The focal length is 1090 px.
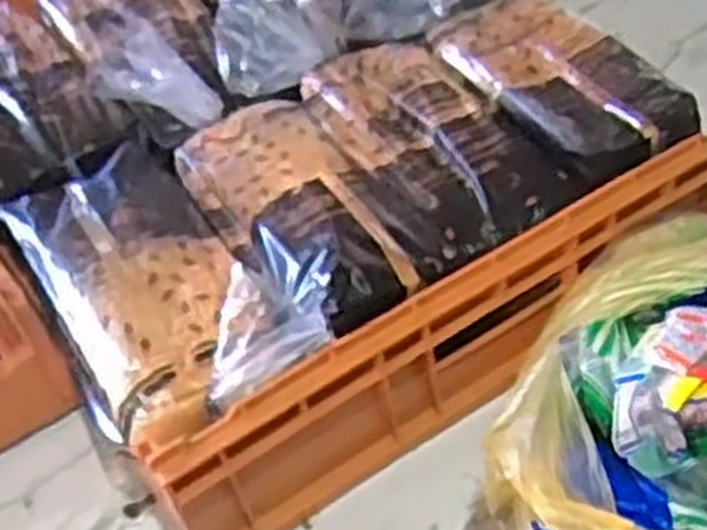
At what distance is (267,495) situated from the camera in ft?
2.25

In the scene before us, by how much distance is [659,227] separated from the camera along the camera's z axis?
2.269 ft

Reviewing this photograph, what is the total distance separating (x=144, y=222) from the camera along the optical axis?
75.6 cm

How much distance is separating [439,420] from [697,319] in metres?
0.23

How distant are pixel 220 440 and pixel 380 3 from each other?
0.41 metres

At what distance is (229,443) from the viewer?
64.0cm

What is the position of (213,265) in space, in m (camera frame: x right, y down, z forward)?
(-0.085, 0.001, 0.724)

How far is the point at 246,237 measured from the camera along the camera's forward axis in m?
0.75

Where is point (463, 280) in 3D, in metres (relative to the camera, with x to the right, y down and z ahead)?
(0.068, 0.009, 0.674)

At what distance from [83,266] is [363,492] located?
224mm

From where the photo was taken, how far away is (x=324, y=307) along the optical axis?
0.67 metres

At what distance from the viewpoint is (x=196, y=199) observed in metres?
0.78

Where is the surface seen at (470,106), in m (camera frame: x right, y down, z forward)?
(0.087, -0.116, 0.808)

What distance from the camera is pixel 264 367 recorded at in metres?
0.65

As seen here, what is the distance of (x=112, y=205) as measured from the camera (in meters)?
0.77

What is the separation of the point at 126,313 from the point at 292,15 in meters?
0.28

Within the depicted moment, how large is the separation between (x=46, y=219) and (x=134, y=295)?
0.11m
